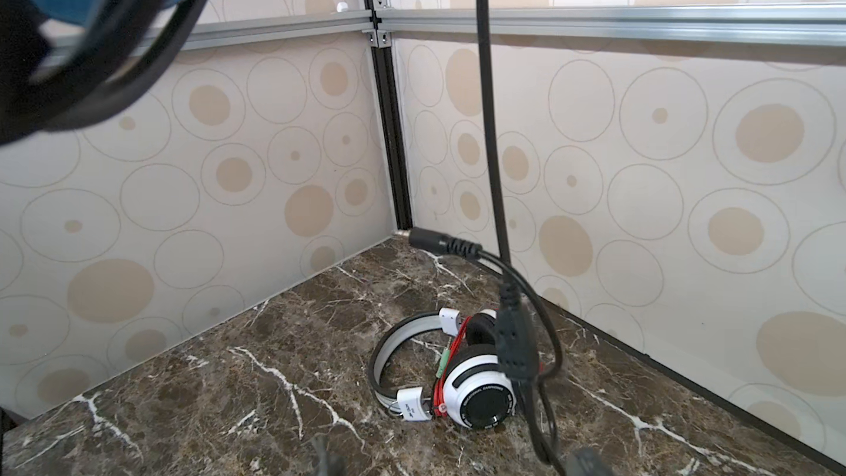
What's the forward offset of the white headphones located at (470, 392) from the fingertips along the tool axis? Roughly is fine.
Looks like 0.28 m.
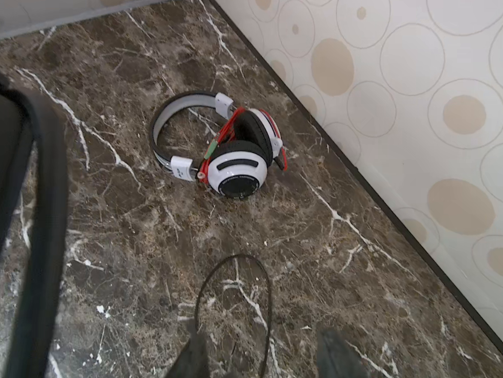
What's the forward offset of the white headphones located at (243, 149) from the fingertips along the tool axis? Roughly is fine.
Looks like 0.35 m.
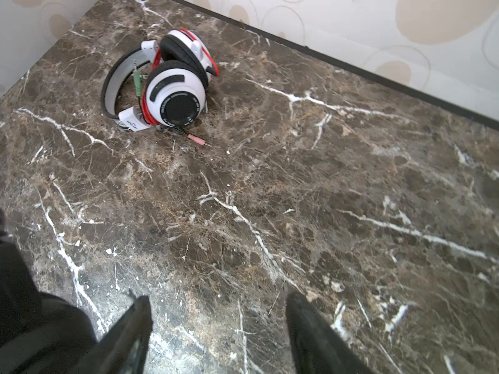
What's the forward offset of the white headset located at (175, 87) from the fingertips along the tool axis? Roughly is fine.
Looks like 0.28 m.
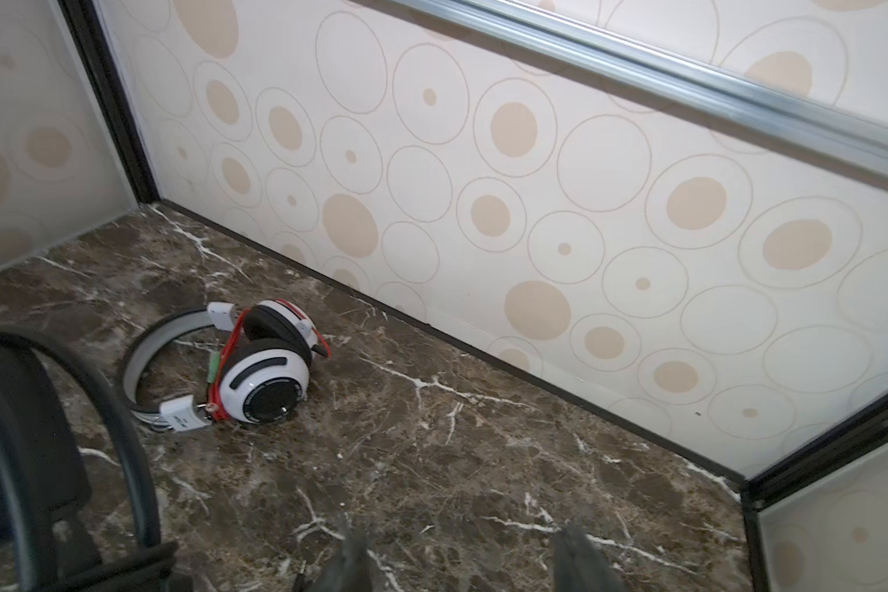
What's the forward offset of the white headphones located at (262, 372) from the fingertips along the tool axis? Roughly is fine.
Looks like 0.31 m.
